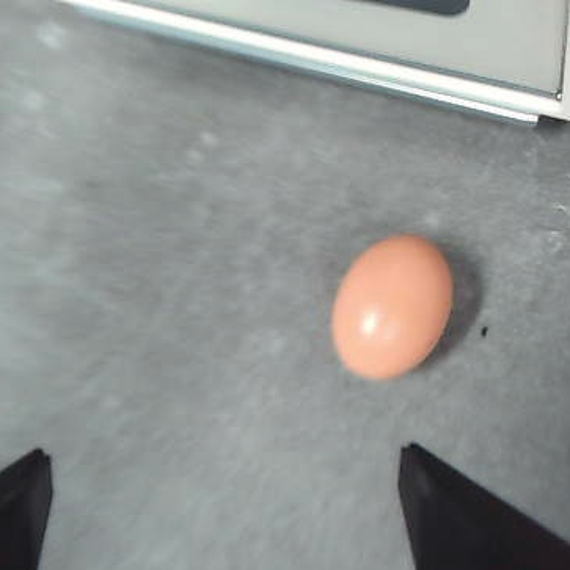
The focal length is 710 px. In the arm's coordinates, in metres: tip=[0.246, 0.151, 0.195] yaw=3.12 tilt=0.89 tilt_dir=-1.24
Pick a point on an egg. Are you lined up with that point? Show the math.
Egg: at (394, 308)
Going straight down, the gripper lands at: (401, 562)
Offset right in the image: about 0.013 m
Offset up in the image: about 0.084 m
Image right, in the arm's axes = (cos(yaw), sin(yaw)) = (cos(3.12), sin(3.12)) = (-1.000, 0.022)
Image up, in the arm's axes = (-sin(yaw), cos(yaw)) = (-0.022, -1.000)
Move = offset right * image right + offset up * image up = 0.013 * (-1.000, 0.022) + 0.084 * (-0.022, -1.000) = (-0.015, -0.084) m
Target = tip + move = (0.246, 0.151) + (-0.015, -0.084) = (0.231, 0.067) m
Length of the move = sqrt((-0.015)^2 + (-0.084)^2) = 0.085 m
Lined up (within 0.02 m)? 0.085 >= 0.02, so no
